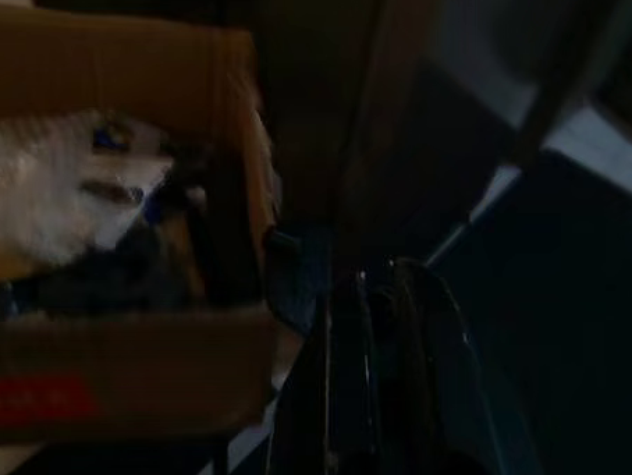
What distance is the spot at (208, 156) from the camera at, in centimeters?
51.9
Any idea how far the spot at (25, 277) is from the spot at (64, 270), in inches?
1.5
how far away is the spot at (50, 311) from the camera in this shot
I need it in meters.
0.384
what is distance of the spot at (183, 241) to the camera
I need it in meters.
0.456
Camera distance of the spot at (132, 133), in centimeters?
47.2
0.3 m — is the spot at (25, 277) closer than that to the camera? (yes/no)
no
